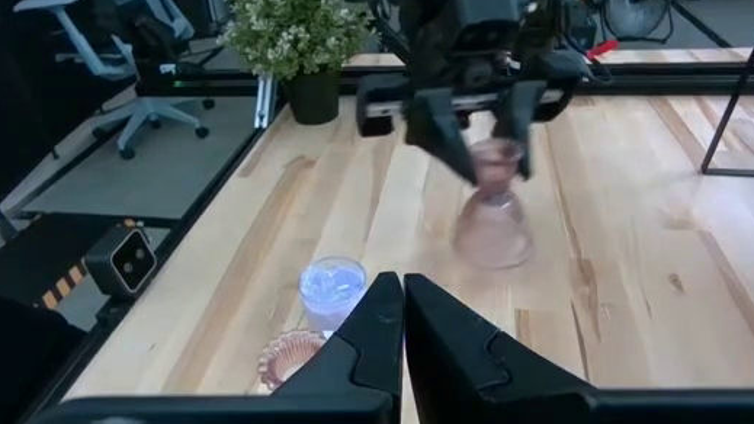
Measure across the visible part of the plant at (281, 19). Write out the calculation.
Actual size ≈ 15.9 cm
Opposite edges: (234, 19), (368, 19)
Size in pixels = 368 - 234 = 134 px
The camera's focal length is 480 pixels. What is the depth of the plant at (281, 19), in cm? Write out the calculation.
Depth = focal length · actual size / size in pixels = 480 · 15.9 / 134 = 57.0 cm
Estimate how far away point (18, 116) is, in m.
2.178
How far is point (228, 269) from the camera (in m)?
0.436
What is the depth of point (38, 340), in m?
0.397
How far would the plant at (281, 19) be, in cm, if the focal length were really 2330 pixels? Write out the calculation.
Depth = focal length · actual size / size in pixels = 2330 · 15.9 / 134 = 276.5 cm
